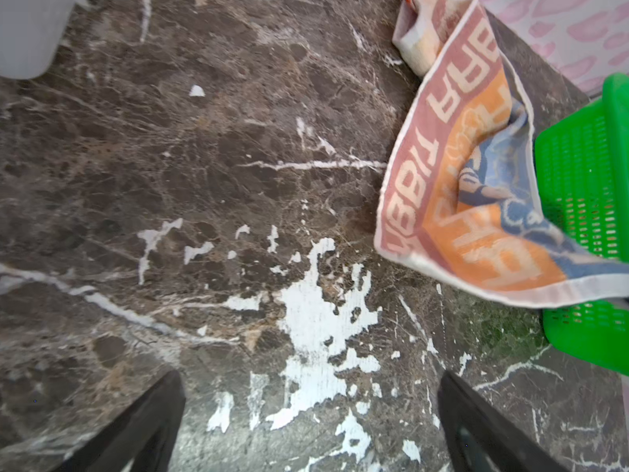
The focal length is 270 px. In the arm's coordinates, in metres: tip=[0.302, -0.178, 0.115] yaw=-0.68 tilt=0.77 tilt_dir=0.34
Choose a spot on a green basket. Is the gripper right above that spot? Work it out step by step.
Green basket: at (607, 164)
Spot straight below the gripper: (236, 336)
Gap right in the picture ≈ 0.411 m
Gap up in the picture ≈ 0.166 m
Picture right, in the arm's axes = (cos(yaw), sin(yaw)) = (cos(-0.68), sin(-0.68)) = (0.778, -0.629)
Picture up, in the arm's axes = (-sin(yaw), cos(yaw)) = (0.629, 0.778)
Move = gap right · picture right + gap up · picture up = 0.411 · (0.778, -0.629) + 0.166 · (0.629, 0.778) = (0.424, -0.129) m
Goal = tip + move = (0.302, -0.178) + (0.424, -0.129) = (0.726, -0.307) m
Distance to move = √(0.424² + (-0.129)²) = 0.443 m
Lined up (within 0.02 m)? 0.443 ≥ 0.02, so no
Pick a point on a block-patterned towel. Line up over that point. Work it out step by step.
Block-patterned towel: at (463, 226)
Spot straight below the gripper: (236, 336)
Gap right in the picture ≈ 0.185 m
Gap up in the picture ≈ 0.081 m
Picture right, in the arm's axes = (cos(yaw), sin(yaw)) = (cos(-0.68), sin(-0.68)) = (0.778, -0.629)
Picture up, in the arm's axes = (-sin(yaw), cos(yaw)) = (0.629, 0.778)
Move = gap right · picture right + gap up · picture up = 0.185 · (0.778, -0.629) + 0.081 · (0.629, 0.778) = (0.195, -0.053) m
Goal = tip + move = (0.302, -0.178) + (0.195, -0.053) = (0.497, -0.231) m
Distance to move = √(0.195² + (-0.053)²) = 0.202 m
Lined up before moving (within 0.02 m)? 0.202 ≥ 0.02, so no
